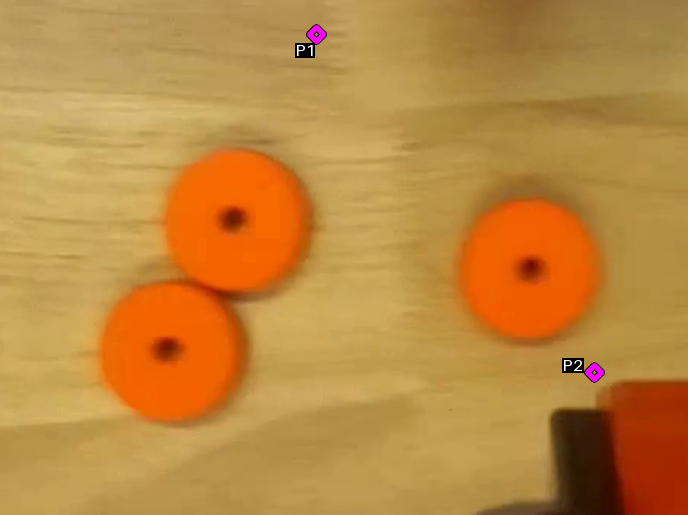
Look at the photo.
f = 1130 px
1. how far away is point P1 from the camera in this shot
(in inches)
12.1
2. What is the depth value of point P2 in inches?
12.0
